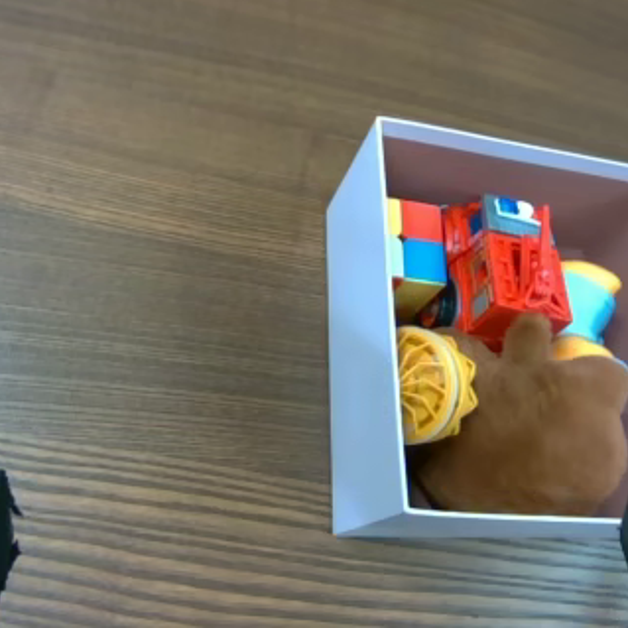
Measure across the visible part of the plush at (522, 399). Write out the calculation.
Physical span ≈ 9.0 cm
Edges: (517, 512), (526, 315)
Span in the image = √((526 - 517)² + (512 - 315)²) = 197 px
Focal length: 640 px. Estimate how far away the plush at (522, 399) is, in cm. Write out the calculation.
Depth = focal length · physical span / span in the image = 640 · 9.0 / 197 = 29.2 cm
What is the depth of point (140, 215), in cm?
36.1
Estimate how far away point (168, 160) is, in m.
0.383
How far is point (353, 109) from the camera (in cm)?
44.2
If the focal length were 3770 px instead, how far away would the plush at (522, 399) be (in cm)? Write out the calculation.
Depth = focal length · physical span / span in the image = 3770 · 9.0 / 197 = 172.2 cm
